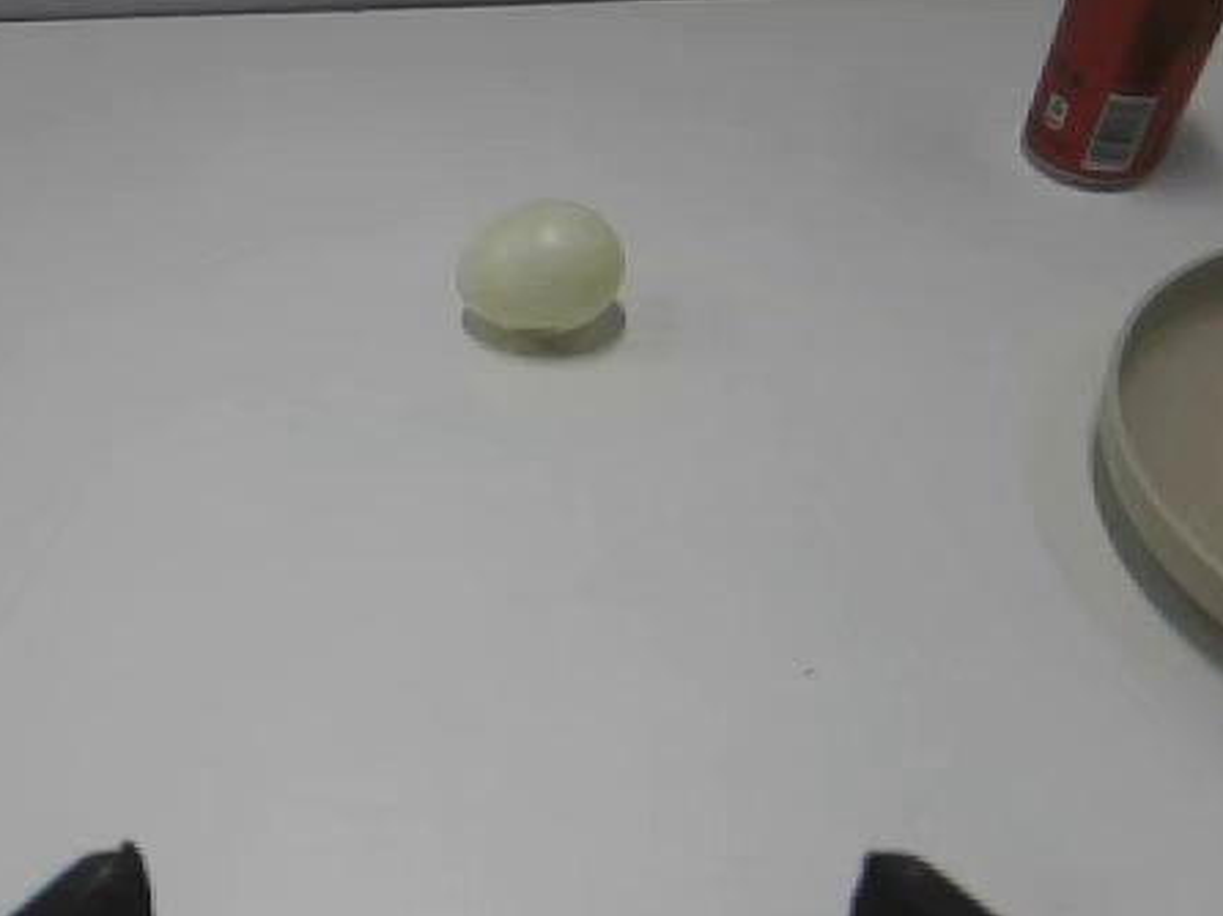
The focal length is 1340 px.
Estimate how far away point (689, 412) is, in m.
0.46
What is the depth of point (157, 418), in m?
0.47
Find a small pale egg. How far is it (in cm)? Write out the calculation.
Position in the image: (544, 267)
Edge pixels: (459, 270), (623, 270)
Size in the image = 623 - 459 = 164 px
Physical size: about 5.7 cm
Distance from the camera = focal length * physical size / size in the image = 1340 * 5.7 / 164 = 46.6 cm
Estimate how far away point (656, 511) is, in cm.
43.1
